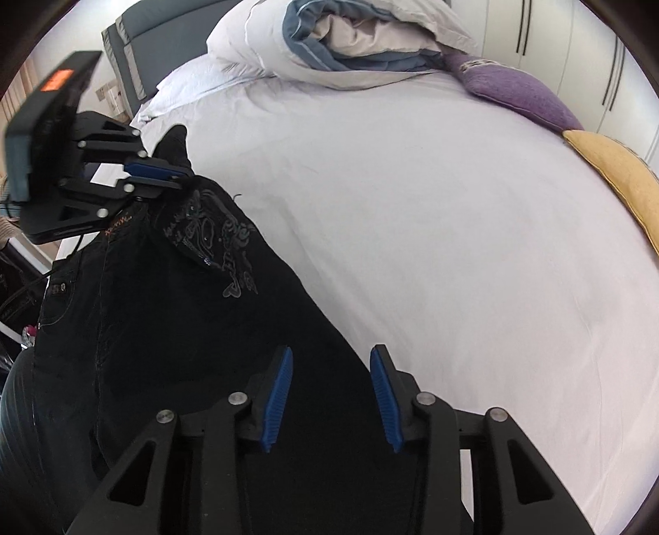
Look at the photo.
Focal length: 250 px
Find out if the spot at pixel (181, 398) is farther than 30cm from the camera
no

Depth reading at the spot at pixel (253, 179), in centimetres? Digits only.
26.1

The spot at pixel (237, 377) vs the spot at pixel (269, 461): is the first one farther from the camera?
yes

